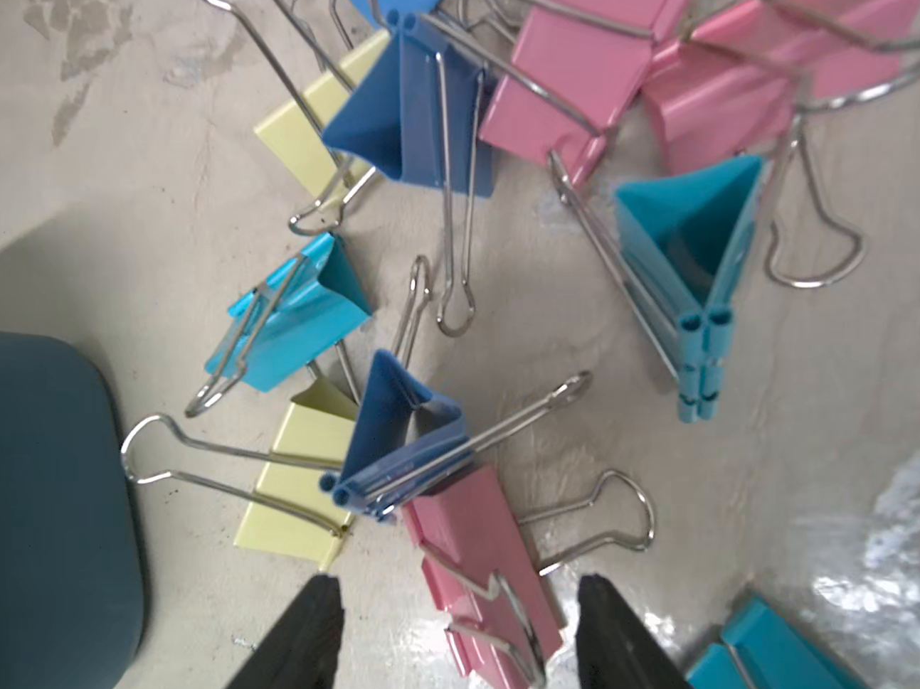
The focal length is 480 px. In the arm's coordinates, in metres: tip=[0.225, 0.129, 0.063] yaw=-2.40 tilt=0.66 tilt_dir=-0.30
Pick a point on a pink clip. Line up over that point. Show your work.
Pink clip: at (492, 554)
Spot straight below the gripper: (515, 543)
Offset right in the image ≈ -0.006 m
Offset up in the image ≈ -0.002 m
Image right, in the arm's axes = (cos(yaw), sin(yaw)) = (cos(-2.40), sin(-2.40)) = (-0.737, -0.675)
Image up, in the arm's axes = (-sin(yaw), cos(yaw)) = (0.675, -0.737)
Move = offset right × image right + offset up × image up = -0.006 × (-0.737, -0.675) + (-0.002) × (0.675, -0.737) = (0.003, 0.006) m
New position = tip + move = (0.225, 0.129) + (0.003, 0.006) = (0.228, 0.135) m
Distance to move = √(0.003² + 0.006²) = 0.007 m
Already lined up (within 0.02 m)? 0.007 < 0.02, so yes
